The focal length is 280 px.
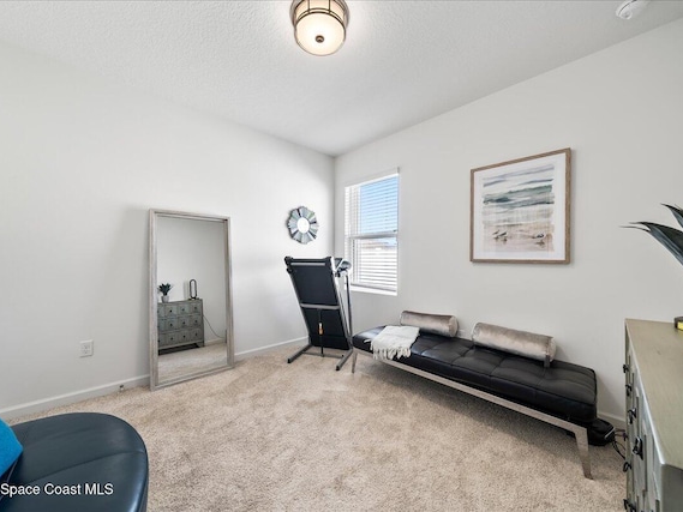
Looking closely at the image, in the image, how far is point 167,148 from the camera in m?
2.76

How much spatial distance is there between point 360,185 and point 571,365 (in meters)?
2.92

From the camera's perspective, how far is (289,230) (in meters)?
3.72

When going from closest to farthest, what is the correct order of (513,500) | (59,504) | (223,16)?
(59,504) < (513,500) < (223,16)

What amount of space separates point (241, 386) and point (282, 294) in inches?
52.1

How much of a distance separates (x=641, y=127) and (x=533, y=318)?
1.52 metres

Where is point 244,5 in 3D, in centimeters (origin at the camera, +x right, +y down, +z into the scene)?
(-59, -153, 168)

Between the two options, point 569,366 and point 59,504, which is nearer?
point 59,504

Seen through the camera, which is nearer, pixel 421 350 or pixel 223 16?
pixel 223 16

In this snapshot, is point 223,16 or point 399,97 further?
point 399,97

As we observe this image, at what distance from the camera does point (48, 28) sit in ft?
6.13

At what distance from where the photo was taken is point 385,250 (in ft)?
11.9

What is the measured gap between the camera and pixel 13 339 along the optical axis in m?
2.03

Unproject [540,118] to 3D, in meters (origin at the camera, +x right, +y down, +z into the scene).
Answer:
(1.65, -1.14, 2.35)

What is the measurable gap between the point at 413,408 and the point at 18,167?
356 cm

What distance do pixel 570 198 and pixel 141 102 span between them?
382cm

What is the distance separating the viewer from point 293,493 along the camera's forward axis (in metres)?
1.44

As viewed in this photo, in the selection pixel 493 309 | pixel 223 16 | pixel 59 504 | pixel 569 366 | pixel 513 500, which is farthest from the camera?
pixel 493 309

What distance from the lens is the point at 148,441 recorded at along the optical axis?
1.79 meters

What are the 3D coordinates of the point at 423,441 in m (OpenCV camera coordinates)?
(0.53, 1.22, 1.84)

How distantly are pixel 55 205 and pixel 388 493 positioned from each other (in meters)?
3.12

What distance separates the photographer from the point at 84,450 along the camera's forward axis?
101 centimetres

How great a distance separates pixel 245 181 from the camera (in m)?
3.32
